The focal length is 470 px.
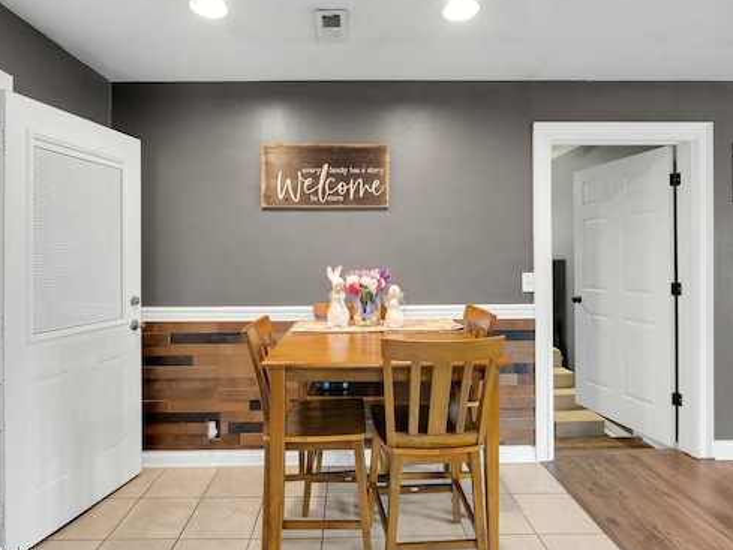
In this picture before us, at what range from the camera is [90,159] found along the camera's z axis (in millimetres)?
2319

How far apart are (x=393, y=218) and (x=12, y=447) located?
2.18 metres

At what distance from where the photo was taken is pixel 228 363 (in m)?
2.86

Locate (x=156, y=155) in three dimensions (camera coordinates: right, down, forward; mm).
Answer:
(-1288, -736, 2825)

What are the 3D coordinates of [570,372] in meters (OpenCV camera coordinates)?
(1.70, 0.81, 4.01)

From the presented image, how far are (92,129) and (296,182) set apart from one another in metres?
1.11

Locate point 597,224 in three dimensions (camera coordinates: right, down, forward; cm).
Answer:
(180, -40, 370)

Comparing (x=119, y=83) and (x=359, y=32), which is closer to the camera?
(x=359, y=32)

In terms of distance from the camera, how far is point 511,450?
294 centimetres

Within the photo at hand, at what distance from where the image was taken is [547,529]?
2221mm

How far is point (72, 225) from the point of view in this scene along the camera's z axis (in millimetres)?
2223

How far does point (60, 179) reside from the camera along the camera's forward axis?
7.06 ft

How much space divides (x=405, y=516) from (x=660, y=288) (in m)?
2.22

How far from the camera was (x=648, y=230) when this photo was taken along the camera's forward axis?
10.6ft

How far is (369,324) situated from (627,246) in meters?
2.11

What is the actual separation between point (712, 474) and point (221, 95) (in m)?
3.66

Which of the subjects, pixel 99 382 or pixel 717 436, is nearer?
pixel 99 382

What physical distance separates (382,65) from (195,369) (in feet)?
6.91

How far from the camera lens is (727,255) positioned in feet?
9.71

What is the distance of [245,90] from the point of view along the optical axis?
9.31ft

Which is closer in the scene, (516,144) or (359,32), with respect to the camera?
(359,32)
